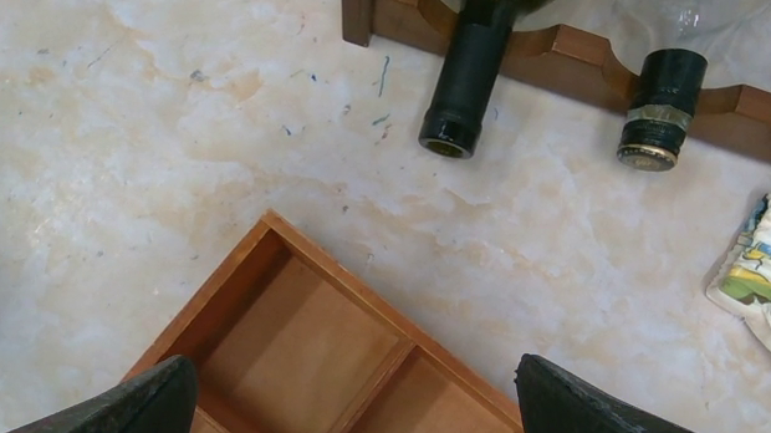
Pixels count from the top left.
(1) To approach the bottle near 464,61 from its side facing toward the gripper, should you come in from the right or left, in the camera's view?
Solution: left
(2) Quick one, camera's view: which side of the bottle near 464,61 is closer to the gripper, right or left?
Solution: left
